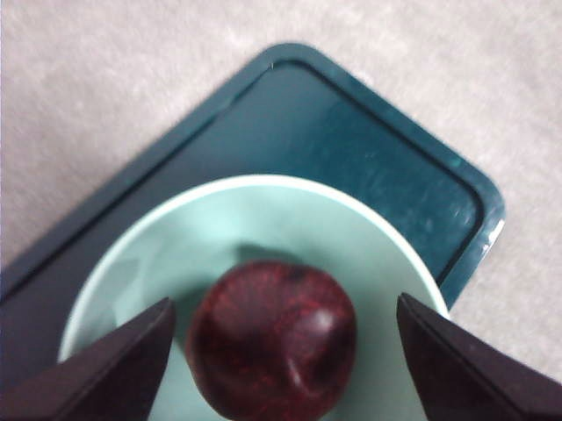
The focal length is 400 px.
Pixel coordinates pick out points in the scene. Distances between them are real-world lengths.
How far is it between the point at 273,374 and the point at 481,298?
12.7 cm

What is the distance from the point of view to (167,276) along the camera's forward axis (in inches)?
6.27

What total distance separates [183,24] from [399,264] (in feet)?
0.628

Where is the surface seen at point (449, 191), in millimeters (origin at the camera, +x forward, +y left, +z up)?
(216, -87, 11)

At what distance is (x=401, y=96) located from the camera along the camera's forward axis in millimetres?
240

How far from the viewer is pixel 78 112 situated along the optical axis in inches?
8.32

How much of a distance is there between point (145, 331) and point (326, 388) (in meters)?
0.062

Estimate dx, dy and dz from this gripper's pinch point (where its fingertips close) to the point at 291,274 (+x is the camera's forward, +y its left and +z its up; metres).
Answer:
(0.021, 0.000, 0.007)

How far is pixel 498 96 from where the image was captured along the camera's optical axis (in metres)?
0.248

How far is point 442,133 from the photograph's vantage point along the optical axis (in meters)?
0.233

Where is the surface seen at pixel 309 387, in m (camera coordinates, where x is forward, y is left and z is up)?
(0.126, -0.007, -0.056)

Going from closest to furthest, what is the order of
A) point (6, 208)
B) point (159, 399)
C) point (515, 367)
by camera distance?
point (515, 367)
point (159, 399)
point (6, 208)

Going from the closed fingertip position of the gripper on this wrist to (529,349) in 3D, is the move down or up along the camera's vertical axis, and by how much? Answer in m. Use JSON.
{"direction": "down", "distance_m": 0.038}

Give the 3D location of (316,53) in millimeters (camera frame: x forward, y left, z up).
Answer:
(235, -17, 93)

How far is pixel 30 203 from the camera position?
0.191 m

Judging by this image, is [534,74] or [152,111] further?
[534,74]

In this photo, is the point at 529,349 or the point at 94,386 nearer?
the point at 94,386

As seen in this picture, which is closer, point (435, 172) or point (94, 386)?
point (94, 386)

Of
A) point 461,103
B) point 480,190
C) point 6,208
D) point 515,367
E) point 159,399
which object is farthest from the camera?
point 461,103

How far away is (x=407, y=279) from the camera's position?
0.146 m

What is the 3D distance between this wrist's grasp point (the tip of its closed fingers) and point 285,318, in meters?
0.010

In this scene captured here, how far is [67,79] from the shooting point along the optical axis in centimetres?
21.8

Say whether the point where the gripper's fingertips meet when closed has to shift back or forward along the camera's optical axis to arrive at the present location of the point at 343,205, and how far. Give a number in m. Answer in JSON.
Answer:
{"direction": "forward", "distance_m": 0.024}

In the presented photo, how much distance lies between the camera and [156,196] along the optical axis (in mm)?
197

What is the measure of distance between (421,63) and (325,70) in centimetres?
6.6

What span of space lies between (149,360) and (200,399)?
76 mm

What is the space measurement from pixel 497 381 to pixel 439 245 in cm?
13.5
